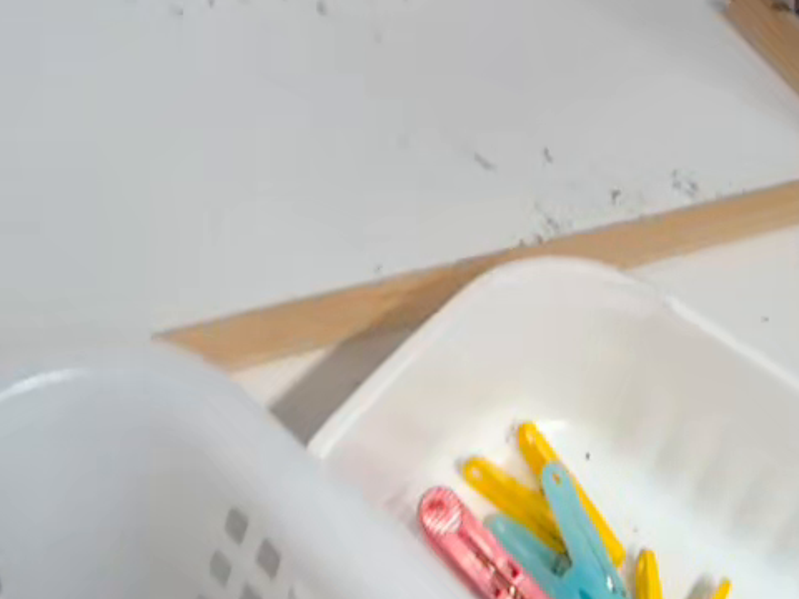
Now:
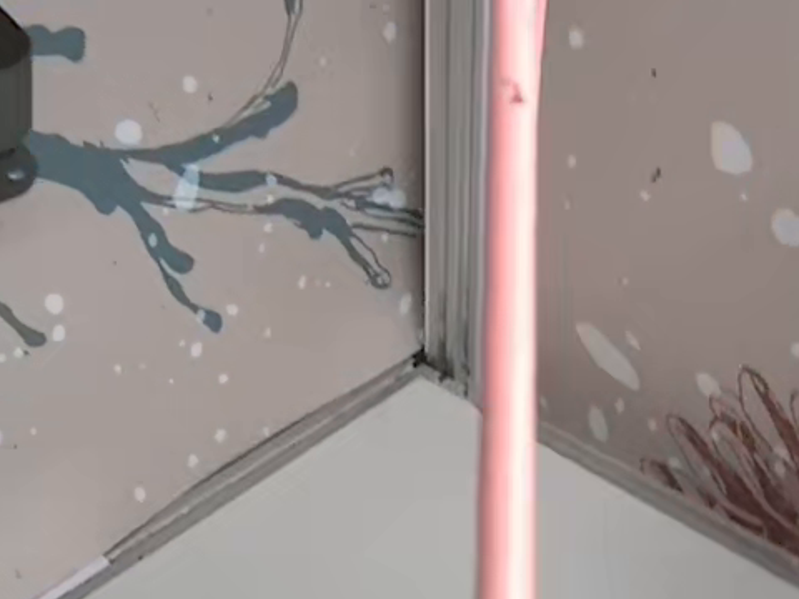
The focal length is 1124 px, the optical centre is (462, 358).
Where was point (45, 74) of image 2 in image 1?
out of view
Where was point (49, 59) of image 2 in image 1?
out of view
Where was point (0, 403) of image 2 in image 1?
out of view
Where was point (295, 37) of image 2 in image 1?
out of view
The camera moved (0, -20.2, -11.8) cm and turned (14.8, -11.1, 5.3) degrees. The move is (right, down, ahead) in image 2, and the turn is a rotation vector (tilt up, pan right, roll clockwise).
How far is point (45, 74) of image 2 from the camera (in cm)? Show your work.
In image 1: out of view, so can't triangulate
Depth ~ 65.3 cm
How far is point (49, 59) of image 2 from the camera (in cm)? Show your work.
In image 1: out of view, so can't triangulate
Depth ~ 65.1 cm
